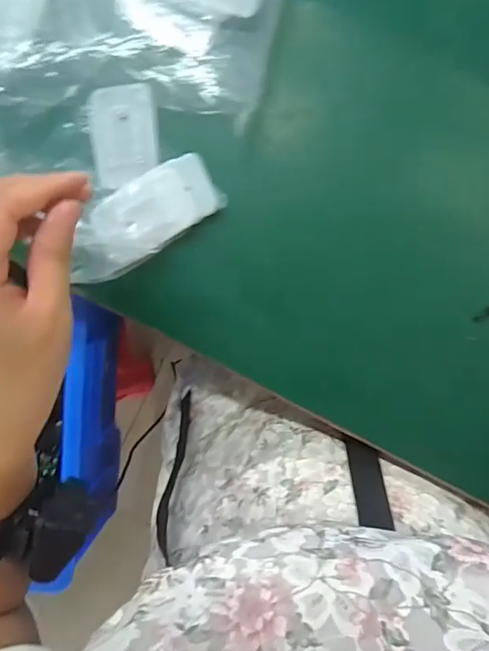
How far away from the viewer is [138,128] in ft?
1.07

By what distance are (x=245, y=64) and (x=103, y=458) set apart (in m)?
0.44

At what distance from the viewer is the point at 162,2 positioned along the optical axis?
0.997 feet

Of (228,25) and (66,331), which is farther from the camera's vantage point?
(228,25)

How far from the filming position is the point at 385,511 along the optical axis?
330 millimetres

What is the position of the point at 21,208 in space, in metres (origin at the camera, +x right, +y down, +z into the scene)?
(-0.099, -0.053, 0.213)

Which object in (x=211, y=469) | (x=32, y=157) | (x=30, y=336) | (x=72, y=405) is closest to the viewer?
(x=30, y=336)

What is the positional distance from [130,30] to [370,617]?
0.37 m

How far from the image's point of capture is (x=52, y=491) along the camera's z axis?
0.28m

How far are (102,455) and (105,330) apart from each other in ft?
0.49

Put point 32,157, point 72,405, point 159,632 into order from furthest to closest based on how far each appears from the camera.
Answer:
point 72,405 → point 32,157 → point 159,632

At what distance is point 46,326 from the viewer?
0.23 meters

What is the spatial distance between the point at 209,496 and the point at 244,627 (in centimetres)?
19.9

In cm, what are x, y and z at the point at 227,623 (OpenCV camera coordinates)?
(-0.7, 12.1, 20.3)

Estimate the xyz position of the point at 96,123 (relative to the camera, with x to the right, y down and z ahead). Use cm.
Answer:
(-10.3, -14.2, 32.7)

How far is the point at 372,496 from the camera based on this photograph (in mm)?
338

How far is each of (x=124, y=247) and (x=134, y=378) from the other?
0.84 m

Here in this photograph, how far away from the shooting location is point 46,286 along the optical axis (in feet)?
0.74

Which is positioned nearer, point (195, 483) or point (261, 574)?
point (261, 574)

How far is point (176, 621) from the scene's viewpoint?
0.668 feet

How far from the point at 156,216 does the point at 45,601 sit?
397 millimetres

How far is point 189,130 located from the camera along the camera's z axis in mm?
319

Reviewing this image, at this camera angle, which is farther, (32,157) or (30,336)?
(32,157)
